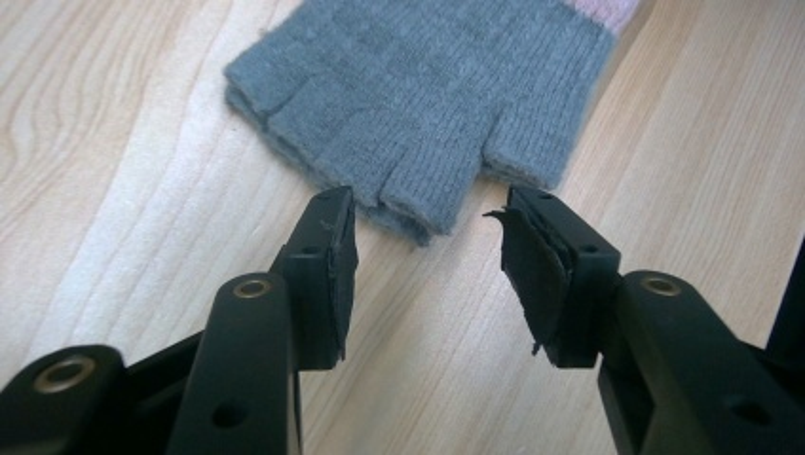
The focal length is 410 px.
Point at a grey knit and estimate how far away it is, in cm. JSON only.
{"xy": [403, 93], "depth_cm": 15.2}
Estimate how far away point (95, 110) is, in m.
0.146
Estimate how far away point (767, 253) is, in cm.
16.9
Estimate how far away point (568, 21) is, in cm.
16.3
